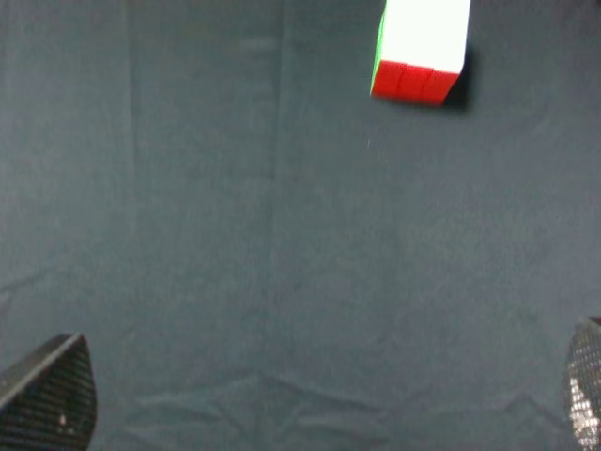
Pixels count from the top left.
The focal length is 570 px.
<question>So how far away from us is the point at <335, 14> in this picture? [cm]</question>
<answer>45.3cm</answer>
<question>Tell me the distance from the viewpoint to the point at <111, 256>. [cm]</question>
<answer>40.7cm</answer>
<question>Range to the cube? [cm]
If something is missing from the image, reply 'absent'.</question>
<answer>38.3cm</answer>
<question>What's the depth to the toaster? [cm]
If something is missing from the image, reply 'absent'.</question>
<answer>absent</answer>
